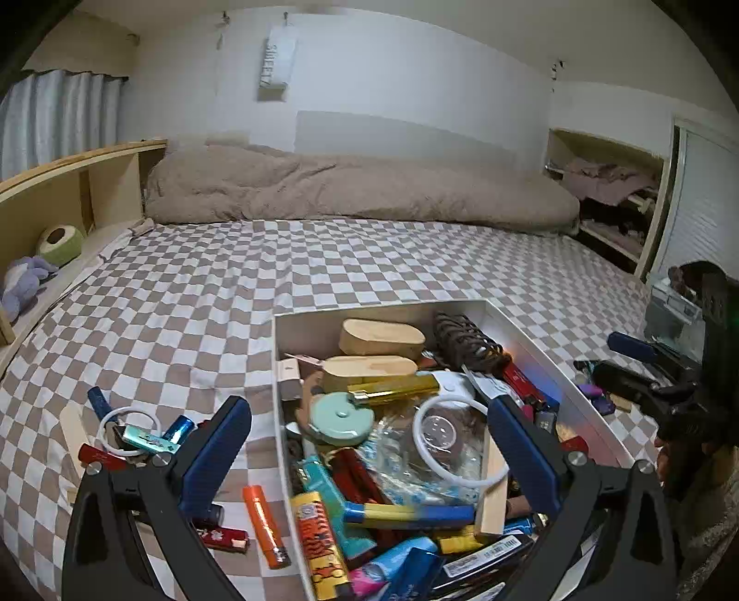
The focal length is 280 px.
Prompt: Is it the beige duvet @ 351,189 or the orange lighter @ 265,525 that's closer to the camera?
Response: The orange lighter

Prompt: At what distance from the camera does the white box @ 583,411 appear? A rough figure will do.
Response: About 0.20 m

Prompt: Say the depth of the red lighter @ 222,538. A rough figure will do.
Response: About 0.16 m

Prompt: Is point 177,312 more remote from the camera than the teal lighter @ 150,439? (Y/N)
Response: Y

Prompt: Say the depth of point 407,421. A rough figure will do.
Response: About 0.20 m

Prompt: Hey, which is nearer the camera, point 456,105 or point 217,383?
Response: Point 217,383

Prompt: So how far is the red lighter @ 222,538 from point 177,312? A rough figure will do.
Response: About 0.39 m

